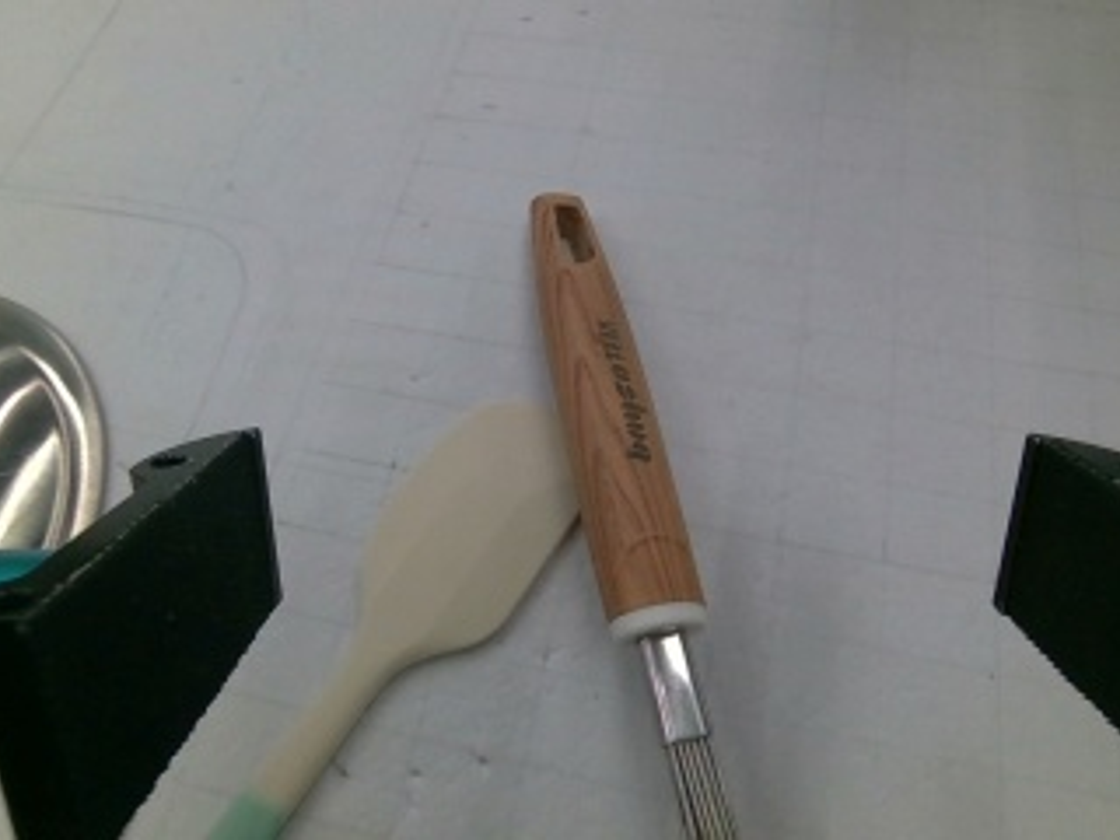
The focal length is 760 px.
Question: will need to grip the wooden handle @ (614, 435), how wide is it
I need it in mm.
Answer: 20

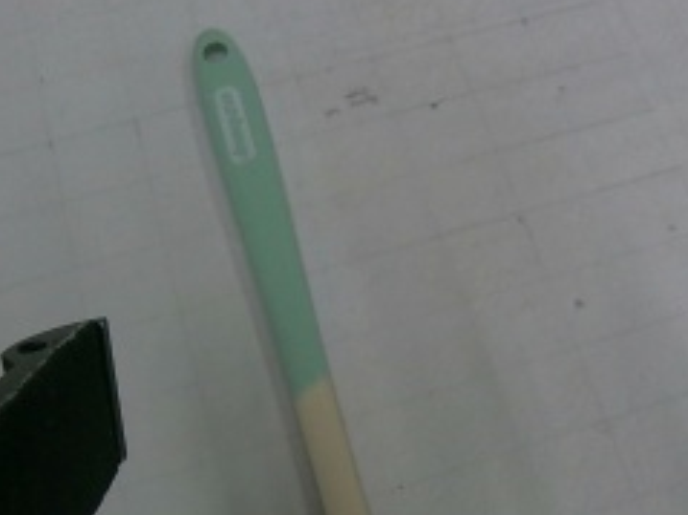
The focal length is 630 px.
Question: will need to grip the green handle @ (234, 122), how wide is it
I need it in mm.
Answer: 14

